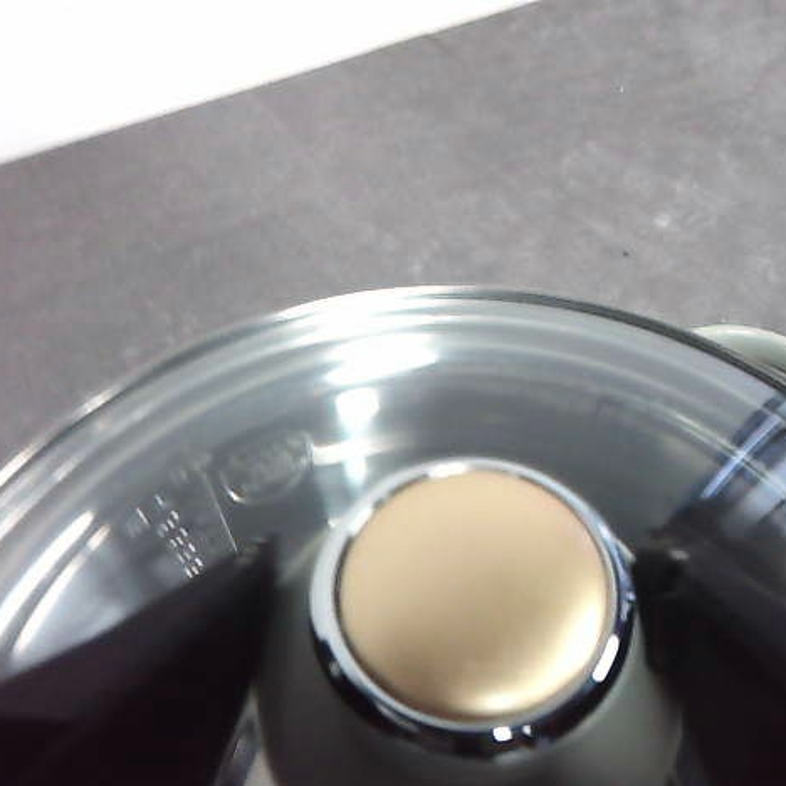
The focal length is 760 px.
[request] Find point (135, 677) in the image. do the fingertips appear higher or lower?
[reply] Higher.
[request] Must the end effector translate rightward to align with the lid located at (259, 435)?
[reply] No.
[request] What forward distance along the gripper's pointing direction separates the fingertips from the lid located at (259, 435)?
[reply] About 8.8 cm.
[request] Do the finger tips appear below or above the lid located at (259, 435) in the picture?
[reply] Below.
